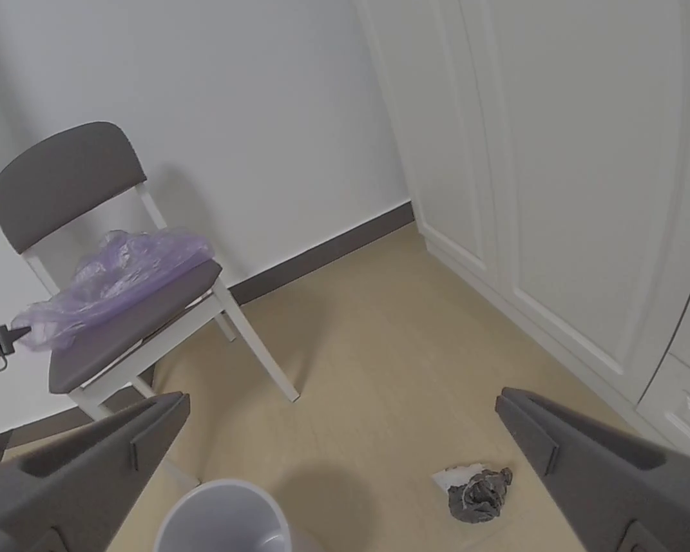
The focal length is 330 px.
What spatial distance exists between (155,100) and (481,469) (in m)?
1.20

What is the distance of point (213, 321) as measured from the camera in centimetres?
121.9

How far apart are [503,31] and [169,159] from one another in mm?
943

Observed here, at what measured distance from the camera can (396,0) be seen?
541 millimetres

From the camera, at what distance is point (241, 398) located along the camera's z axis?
90.3 centimetres

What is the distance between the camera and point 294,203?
44.29 inches

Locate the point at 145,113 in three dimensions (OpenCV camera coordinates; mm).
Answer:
(-595, -466, 816)

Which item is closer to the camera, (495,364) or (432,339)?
(495,364)

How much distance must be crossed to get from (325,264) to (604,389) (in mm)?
979

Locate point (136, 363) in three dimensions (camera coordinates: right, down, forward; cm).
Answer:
(-38.0, 17.0, 54.9)

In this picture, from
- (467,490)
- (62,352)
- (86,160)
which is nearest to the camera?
(467,490)

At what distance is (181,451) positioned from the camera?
2.636 feet

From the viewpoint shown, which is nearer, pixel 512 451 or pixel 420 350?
pixel 512 451

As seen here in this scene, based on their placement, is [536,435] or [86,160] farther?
[86,160]

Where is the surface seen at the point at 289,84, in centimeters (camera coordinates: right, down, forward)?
(-17.2, -58.9, 91.8)

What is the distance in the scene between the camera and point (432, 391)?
75.4 cm

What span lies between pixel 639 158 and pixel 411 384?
25.81 inches

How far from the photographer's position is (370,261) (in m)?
1.22

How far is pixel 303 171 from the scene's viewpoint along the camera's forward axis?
3.539 ft

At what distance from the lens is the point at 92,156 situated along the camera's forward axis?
65.9cm

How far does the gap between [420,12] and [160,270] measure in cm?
69.7

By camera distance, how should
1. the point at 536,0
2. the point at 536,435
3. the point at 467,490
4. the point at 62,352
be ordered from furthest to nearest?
the point at 62,352, the point at 467,490, the point at 536,0, the point at 536,435

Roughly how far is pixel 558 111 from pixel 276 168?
0.86 metres
